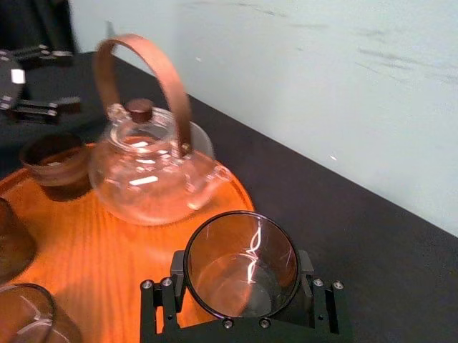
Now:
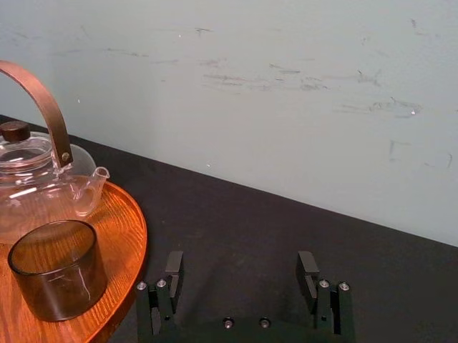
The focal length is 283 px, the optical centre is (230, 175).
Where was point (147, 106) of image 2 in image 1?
[273, 77]
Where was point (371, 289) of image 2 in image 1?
out of view
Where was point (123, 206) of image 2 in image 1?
[234, 196]
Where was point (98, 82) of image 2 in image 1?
[222, 42]
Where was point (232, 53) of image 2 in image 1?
[412, 23]
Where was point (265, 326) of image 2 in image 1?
on the gripper
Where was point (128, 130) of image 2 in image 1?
[246, 100]
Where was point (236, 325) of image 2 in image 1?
on the gripper
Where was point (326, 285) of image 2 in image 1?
on the gripper
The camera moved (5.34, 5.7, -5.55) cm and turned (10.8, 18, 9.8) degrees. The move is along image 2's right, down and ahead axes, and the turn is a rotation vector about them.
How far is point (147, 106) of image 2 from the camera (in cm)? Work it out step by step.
Same point in image 1: (273, 77)
Lens distortion: small
Without the rotation = (273, 77) rotated by (-10.8, -18, -9.8) degrees = (171, 135)
Parallax in y = 135 - 106 = 29 px
Pixels from centre = 135 - 175 = -40 px
Depth = (focal length · move down - pixels from centre · move ahead) / parallax = (283 · 5.7 - (-40) · (-5.55)) / 29 = (1613.1 - 222) / 29 = 1391.1 / 29 = 48.0 cm
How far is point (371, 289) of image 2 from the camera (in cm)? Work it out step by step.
Same point in image 1: out of view, so can't triangulate
Estimated depth ≈ 29.4 cm
